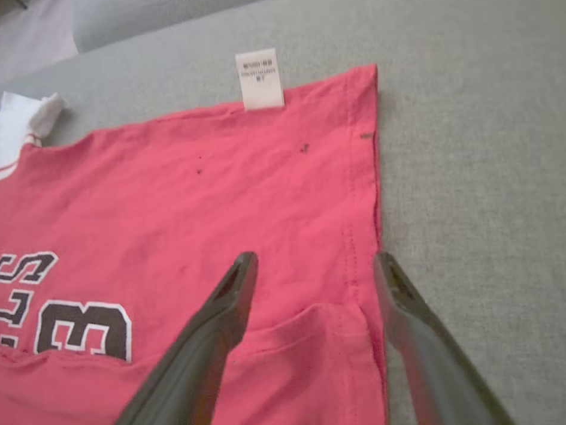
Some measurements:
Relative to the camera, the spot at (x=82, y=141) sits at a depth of 0.25 m.
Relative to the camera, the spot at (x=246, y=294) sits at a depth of 0.10 m.
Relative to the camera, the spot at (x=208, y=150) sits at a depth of 0.22 m.
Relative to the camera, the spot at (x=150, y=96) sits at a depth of 0.28 m.
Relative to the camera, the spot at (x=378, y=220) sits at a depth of 0.17 m.
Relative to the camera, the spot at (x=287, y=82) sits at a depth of 0.23 m.
